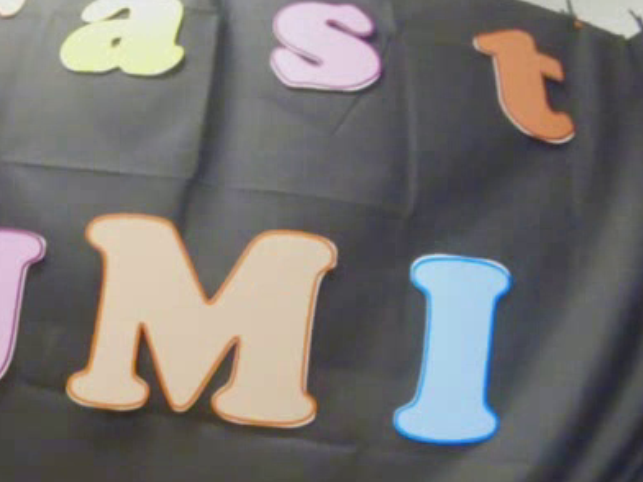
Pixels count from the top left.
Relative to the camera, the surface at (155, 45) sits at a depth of thirty inches.
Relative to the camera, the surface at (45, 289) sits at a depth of twenty-five inches.
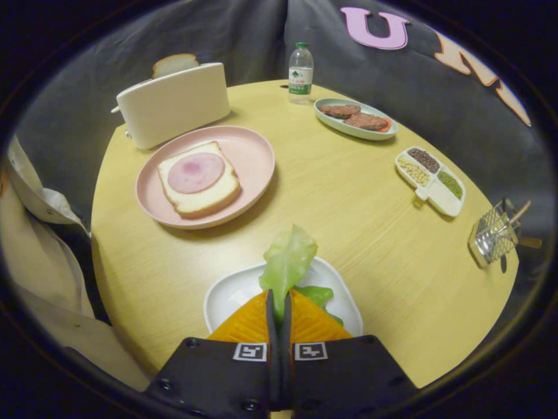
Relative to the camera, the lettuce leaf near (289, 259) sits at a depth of six inches.
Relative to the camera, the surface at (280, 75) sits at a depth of twenty-eight inches.
